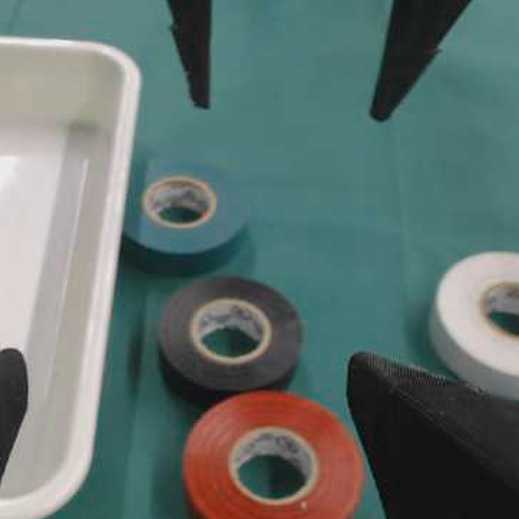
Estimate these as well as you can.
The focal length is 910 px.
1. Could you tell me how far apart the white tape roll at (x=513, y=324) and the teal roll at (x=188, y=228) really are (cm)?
17 cm
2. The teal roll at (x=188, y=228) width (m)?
0.05 m
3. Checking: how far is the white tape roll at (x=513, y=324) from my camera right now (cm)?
45 cm
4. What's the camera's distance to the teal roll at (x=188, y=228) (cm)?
46 cm
